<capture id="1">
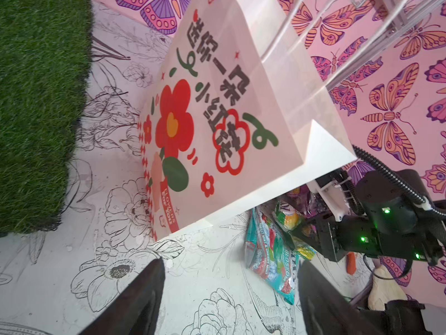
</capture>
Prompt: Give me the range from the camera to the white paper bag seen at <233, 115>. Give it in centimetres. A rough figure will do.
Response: It's about 15 centimetres away.

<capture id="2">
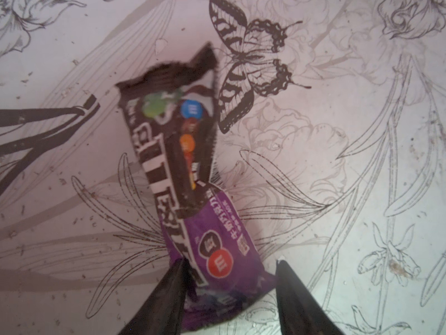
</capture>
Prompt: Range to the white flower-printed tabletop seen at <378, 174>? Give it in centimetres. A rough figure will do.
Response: Approximately 12 centimetres.

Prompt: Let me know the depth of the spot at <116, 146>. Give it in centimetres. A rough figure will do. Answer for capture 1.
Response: Its depth is about 32 centimetres.

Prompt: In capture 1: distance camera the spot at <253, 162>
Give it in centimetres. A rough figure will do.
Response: Approximately 13 centimetres.

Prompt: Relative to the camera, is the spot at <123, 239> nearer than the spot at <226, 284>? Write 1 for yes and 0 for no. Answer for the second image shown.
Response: 0

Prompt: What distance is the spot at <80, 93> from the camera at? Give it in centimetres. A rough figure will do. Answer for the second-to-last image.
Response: About 32 centimetres.

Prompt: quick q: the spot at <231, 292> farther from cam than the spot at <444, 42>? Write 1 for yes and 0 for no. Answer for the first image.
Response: 0

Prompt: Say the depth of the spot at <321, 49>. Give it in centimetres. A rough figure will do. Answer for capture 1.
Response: About 68 centimetres.

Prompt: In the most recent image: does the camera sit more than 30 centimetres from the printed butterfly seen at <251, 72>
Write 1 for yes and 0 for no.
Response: 0

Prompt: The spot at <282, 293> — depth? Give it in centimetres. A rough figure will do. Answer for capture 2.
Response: 8 centimetres, roughly.

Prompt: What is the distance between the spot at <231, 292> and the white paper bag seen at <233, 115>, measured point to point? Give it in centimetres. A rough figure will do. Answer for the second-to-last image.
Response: It comes to 30 centimetres.

